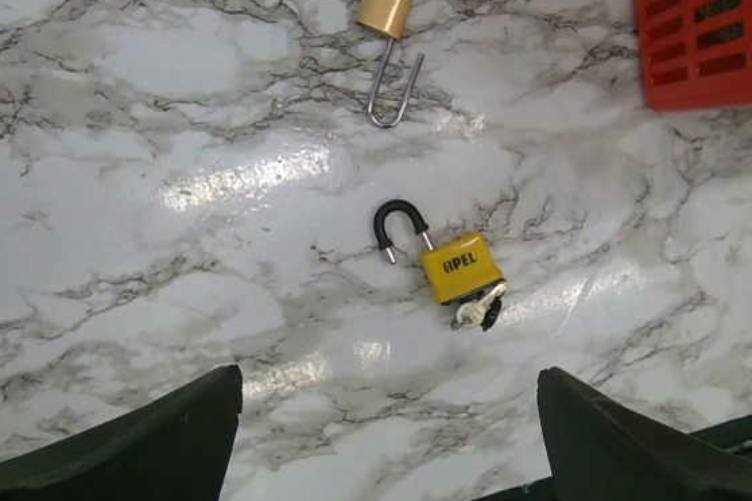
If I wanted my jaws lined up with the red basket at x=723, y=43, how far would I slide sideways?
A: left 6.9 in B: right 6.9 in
B
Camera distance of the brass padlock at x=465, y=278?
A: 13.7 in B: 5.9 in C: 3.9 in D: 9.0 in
A
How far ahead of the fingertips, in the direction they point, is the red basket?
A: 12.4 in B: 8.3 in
B
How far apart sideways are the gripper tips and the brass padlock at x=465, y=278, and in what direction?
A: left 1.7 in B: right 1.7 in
B
